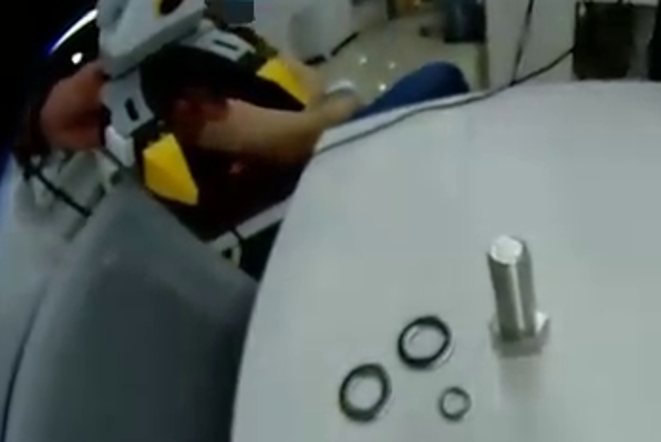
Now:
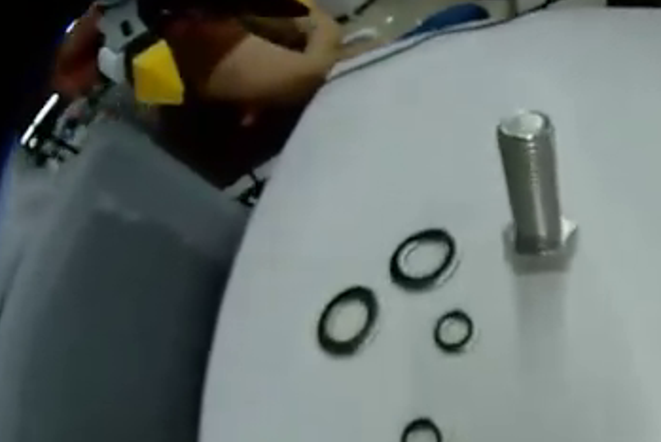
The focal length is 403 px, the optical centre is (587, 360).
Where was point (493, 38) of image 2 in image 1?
[470, 120]
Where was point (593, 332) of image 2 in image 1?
[564, 403]
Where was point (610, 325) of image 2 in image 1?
[577, 397]
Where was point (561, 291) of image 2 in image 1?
[540, 371]
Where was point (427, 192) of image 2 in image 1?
[422, 281]
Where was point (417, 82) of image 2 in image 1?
[404, 164]
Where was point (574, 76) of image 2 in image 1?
[544, 165]
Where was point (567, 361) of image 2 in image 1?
[544, 426]
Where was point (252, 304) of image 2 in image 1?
[272, 373]
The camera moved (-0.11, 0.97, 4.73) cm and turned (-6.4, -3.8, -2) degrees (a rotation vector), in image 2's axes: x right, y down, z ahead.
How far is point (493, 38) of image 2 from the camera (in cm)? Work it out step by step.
In image 1: (470, 120)
Lens distortion: too large to triangulate
Depth by eye ≈ 28.3 cm
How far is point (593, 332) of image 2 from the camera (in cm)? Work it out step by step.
In image 1: (564, 403)
Lens distortion: small
Without the rotation = (564, 403) rotated by (6.4, 3.8, 2) degrees = (590, 357)
Parallax in y = 357 - 332 = 25 px
Pixels from centre = 357 - 360 = -3 px
Depth = (focal length * move down - pixels from centre * move ahead) / parallax = (403 * 0.97 - (-3) * 4.73) / 25 = (390.91 - (-14.19)) / 25 = 405.1 / 25 = 16.2 cm
